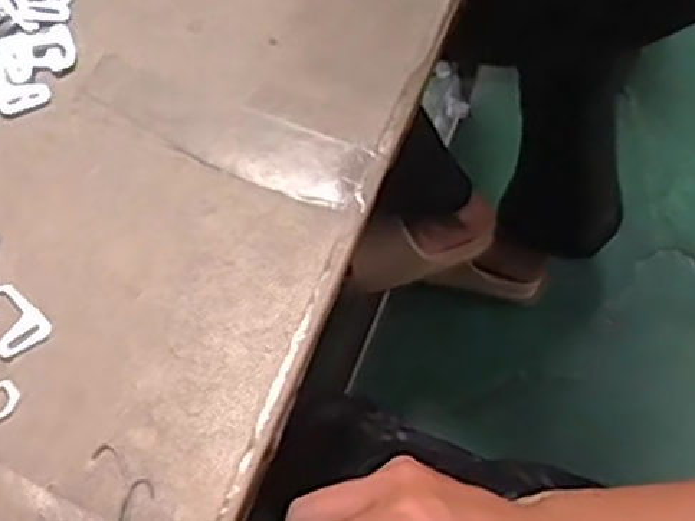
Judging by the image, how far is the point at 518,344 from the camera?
4.578ft

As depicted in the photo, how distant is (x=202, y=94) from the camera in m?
0.571

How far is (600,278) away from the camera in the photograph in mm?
1419

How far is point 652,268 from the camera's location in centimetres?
144.2

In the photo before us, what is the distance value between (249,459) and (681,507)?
215 mm

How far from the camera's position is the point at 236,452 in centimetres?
49.1

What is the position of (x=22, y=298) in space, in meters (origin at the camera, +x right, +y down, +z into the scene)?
(-0.183, 0.021, 0.515)

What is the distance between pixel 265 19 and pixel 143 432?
10.74 inches

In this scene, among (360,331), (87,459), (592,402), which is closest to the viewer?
(87,459)

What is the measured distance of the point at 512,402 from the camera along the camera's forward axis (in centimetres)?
140.4

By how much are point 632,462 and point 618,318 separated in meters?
0.216

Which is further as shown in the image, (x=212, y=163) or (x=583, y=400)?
(x=583, y=400)

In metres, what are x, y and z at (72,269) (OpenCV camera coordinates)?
(-0.157, 0.005, 0.523)

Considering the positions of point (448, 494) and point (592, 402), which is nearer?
point (448, 494)

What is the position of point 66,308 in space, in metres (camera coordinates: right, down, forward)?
(-0.157, 0.027, 0.514)

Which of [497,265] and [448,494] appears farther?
[497,265]

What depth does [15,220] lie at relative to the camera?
1.739ft

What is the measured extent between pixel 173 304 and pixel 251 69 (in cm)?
16.1

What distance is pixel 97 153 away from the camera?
55.2cm

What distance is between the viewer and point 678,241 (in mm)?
1461

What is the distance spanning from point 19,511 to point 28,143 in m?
0.216

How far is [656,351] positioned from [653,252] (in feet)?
0.505

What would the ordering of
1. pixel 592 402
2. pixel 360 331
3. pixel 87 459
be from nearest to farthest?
pixel 87 459
pixel 360 331
pixel 592 402
